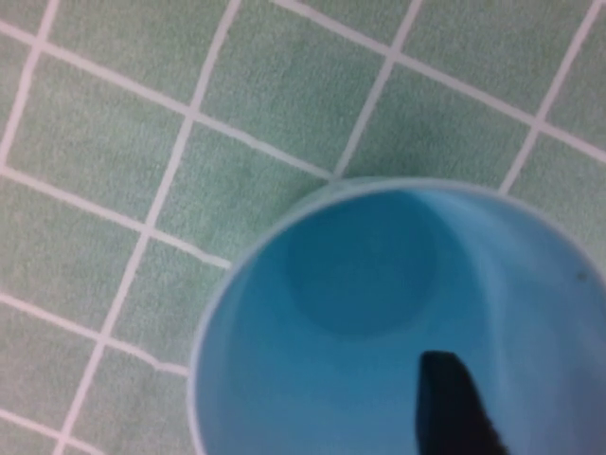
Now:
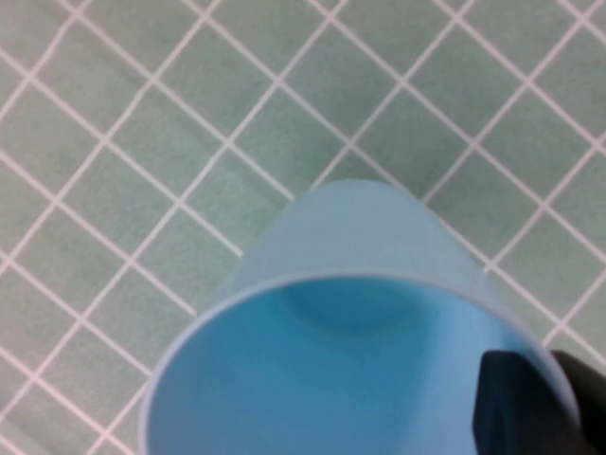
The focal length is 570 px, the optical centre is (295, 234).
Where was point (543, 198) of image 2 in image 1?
out of view
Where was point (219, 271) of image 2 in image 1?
out of view
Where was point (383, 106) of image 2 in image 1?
out of view
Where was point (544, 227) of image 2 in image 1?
out of view
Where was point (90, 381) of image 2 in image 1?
out of view
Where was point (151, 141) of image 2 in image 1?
out of view
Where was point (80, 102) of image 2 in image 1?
out of view
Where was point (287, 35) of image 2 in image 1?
out of view
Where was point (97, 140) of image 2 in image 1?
out of view
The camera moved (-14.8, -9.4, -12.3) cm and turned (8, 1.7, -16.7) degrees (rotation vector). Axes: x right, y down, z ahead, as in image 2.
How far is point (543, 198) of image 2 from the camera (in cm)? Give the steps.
Same point in image 1: out of view, so can't triangulate
Depth ≈ 29.7 cm
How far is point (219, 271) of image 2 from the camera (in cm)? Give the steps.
Same point in image 1: out of view, so can't triangulate
Depth ≈ 30.1 cm
